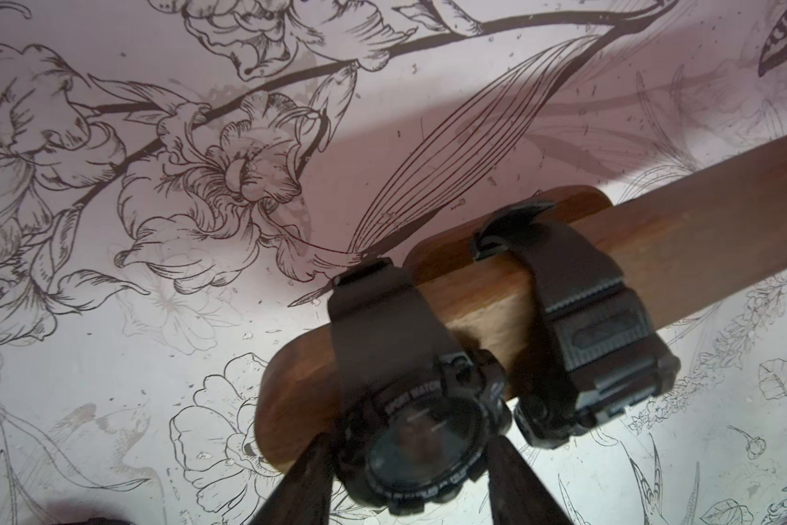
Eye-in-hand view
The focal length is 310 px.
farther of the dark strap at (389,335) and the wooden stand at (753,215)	the wooden stand
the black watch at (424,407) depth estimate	7.9 centimeters
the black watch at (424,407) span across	4.5 centimeters
